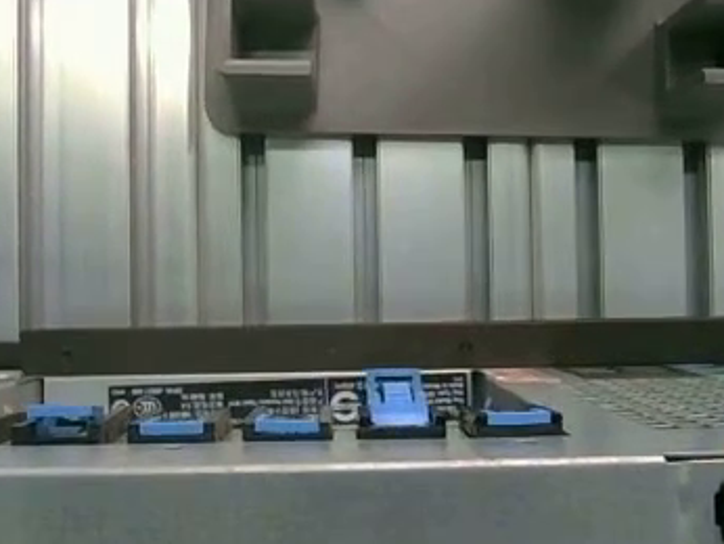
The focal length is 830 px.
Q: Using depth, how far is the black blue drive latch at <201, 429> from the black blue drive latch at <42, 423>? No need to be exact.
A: 3 centimetres
